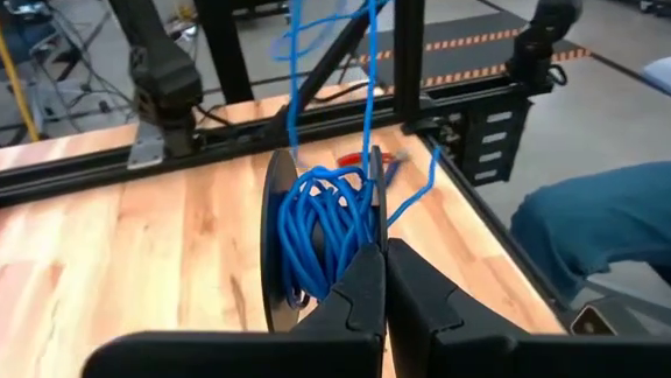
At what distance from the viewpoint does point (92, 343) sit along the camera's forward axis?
1.257 ft

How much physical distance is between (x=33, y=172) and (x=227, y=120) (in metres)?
0.302

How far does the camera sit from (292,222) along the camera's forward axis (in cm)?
12.1

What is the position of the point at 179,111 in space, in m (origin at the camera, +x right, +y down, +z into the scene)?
(-0.220, -0.110, 0.542)

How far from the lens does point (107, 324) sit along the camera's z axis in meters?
0.398

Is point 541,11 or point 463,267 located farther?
point 541,11

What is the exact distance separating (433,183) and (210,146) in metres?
0.348

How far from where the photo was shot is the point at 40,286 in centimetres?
44.3

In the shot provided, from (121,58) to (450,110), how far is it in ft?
9.417

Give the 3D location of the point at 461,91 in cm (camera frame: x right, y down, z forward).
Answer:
(23.4, -18.0, 69.1)

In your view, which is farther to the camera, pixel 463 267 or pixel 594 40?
pixel 594 40

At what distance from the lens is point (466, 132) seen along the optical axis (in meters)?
0.678

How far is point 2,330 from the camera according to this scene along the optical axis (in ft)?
1.321

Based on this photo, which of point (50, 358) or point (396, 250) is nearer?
point (396, 250)

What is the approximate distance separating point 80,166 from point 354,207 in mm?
628

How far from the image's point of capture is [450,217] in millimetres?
470

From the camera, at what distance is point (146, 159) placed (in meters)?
0.578

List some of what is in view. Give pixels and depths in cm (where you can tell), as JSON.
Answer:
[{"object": "cord", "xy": [320, 219]}, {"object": "dark spool", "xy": [277, 244], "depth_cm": 11.9}]
